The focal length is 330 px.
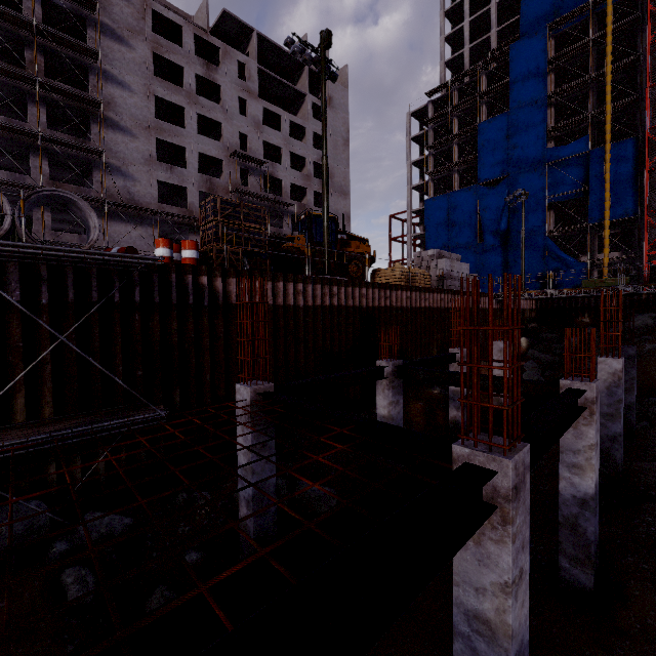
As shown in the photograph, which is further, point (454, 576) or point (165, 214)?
point (165, 214)

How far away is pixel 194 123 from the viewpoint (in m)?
33.9

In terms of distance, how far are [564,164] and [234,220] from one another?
42.8 m

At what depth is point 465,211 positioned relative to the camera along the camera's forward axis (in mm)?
46000

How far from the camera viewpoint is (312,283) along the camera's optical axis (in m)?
13.9

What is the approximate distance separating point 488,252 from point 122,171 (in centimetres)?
4276

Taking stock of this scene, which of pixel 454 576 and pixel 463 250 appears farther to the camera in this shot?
pixel 463 250

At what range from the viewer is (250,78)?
3831cm

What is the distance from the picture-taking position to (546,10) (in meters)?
41.7

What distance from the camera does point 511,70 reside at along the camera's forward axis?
41.2 m

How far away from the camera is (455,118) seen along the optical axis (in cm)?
4834

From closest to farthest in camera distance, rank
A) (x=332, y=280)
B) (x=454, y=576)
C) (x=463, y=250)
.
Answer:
(x=454, y=576) < (x=332, y=280) < (x=463, y=250)

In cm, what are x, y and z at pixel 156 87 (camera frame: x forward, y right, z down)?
(3141, -1644, -2301)

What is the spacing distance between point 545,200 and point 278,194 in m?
34.5

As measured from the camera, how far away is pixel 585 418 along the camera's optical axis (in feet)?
22.3

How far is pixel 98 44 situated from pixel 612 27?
50.4 m

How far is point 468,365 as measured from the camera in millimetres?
3533

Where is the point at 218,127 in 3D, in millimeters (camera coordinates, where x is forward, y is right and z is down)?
(37594, -12512, -22967)

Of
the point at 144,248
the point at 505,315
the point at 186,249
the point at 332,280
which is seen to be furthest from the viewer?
the point at 144,248

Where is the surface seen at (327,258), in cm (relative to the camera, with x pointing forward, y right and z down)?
(1545, -2, -326)

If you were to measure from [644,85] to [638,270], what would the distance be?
19.2 m

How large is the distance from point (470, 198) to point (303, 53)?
3656cm

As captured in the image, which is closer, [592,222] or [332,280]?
[332,280]
